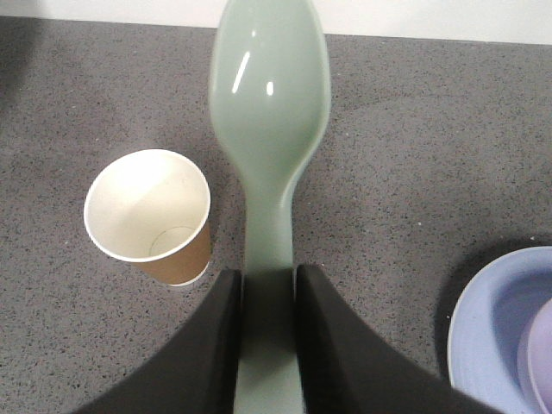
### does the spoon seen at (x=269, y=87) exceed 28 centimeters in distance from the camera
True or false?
False.

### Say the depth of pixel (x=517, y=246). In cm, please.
42.1 centimeters from the camera.

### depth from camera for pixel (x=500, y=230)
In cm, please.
About 42.9 centimeters.

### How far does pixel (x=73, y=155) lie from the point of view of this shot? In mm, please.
Estimated at 469 millimeters.

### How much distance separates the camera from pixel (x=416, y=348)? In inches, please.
14.8 inches.

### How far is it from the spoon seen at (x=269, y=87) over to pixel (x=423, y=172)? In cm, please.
Looks like 34.8 centimeters.

